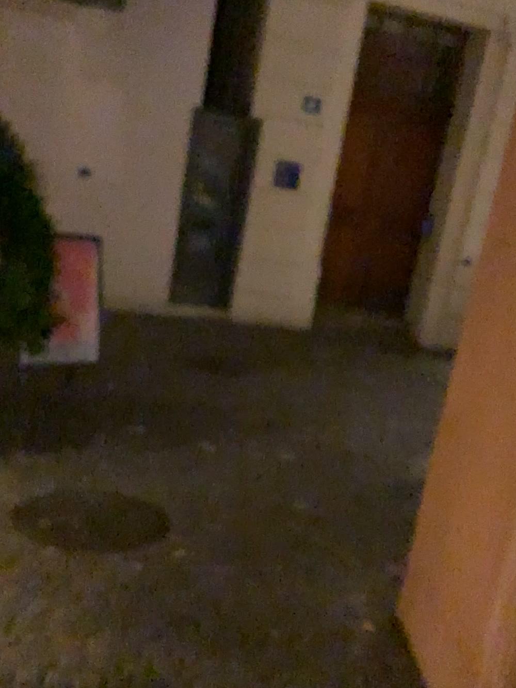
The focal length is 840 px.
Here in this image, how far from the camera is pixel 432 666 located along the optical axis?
2970 millimetres

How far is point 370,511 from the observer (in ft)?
15.3

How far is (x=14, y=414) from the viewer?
16.0 feet

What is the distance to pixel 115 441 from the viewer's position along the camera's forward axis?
5.03m

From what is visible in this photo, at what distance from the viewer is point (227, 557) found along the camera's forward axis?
3.85 m

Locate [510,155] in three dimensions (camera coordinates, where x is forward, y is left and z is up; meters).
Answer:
(2.94, -0.90, 0.67)

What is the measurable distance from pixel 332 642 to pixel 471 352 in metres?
1.25

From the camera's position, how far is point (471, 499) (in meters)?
2.84

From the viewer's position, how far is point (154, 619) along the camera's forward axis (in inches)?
127

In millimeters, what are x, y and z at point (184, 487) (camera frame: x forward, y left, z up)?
(4587, 396, -786)

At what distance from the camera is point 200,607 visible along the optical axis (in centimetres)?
336

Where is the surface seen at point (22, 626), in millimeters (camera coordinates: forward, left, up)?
(3041, 842, -1015)

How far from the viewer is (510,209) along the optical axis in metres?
2.91
